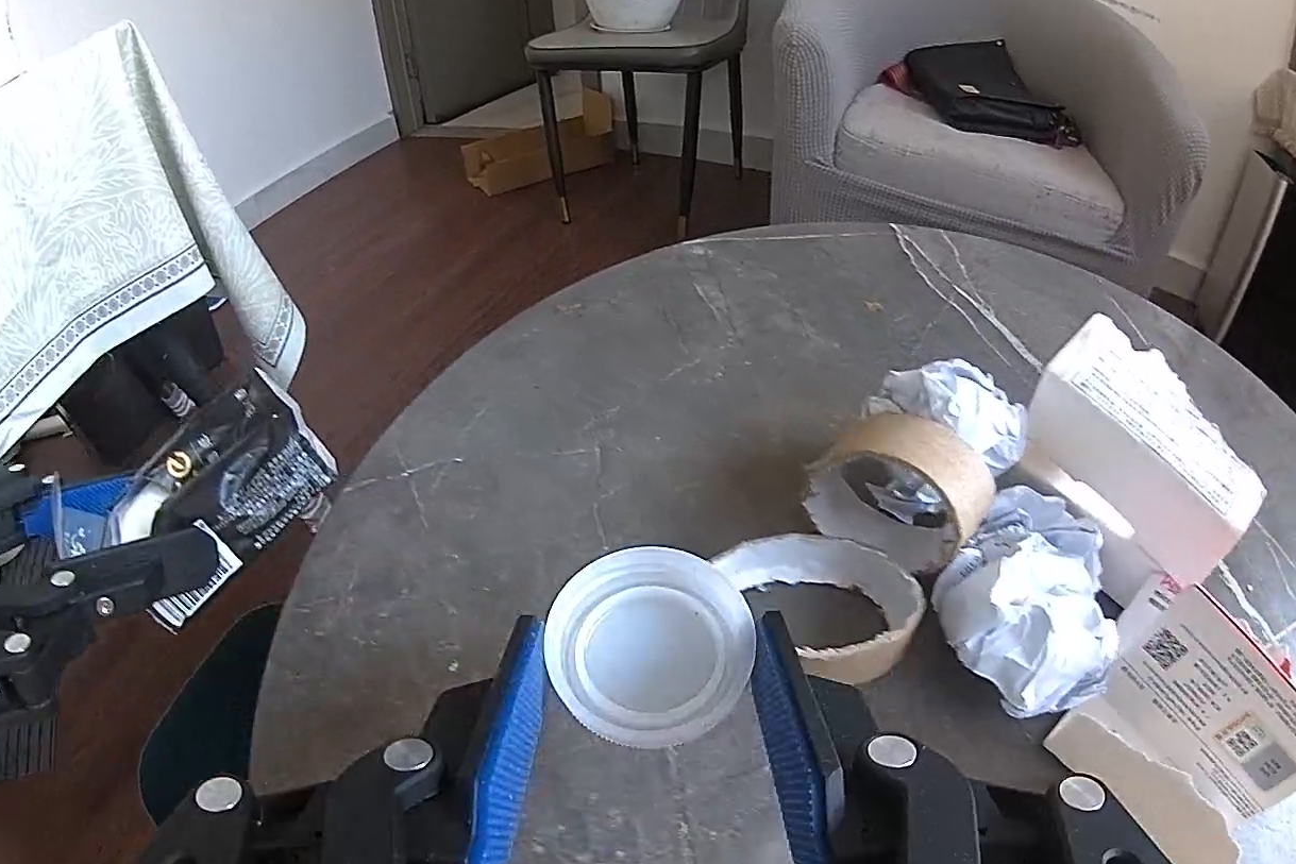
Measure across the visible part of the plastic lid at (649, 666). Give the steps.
True size ≈ 4.0 cm
Edge pixels: (649, 546), (649, 749)
Size in pixels = 749 - 546 = 203 px
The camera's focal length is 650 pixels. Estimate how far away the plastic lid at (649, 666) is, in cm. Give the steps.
Distance = focal length · true size / size in pixels = 650 · 4.0 / 203 = 12.8 cm
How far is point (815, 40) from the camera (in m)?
0.777
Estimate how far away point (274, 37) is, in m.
1.452
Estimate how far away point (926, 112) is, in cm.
97.9
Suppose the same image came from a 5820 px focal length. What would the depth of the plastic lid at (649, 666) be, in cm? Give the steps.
Distance = focal length · true size / size in pixels = 5820 · 4.0 / 203 = 114.7 cm
